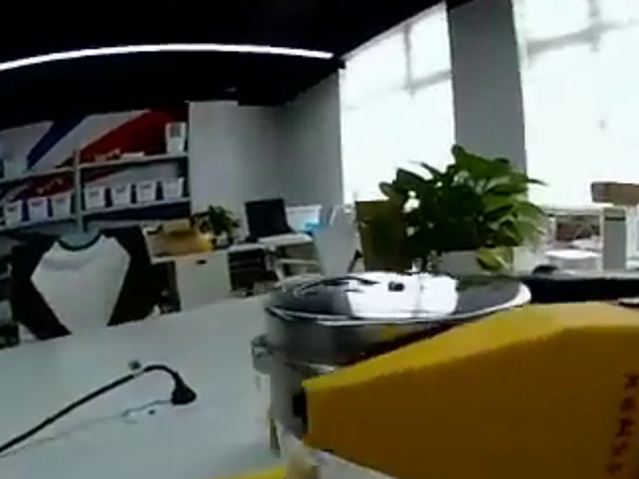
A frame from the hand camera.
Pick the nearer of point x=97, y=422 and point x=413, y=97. point x=97, y=422
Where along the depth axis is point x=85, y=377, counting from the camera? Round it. about 0.6 metres
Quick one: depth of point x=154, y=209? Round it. about 4.8 metres
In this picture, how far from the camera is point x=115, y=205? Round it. about 4.6 metres
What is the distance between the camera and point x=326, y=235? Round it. about 1.8 metres
